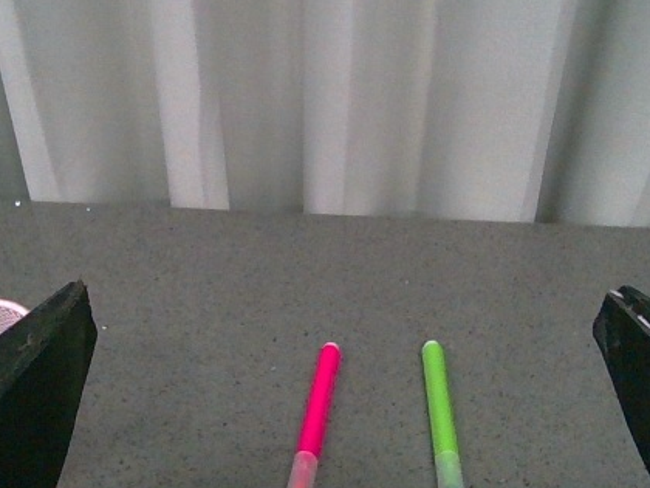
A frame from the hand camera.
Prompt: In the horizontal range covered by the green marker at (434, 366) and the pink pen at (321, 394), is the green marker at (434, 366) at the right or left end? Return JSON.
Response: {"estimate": "right"}

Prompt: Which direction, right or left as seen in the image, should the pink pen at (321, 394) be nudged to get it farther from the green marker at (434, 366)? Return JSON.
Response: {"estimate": "left"}

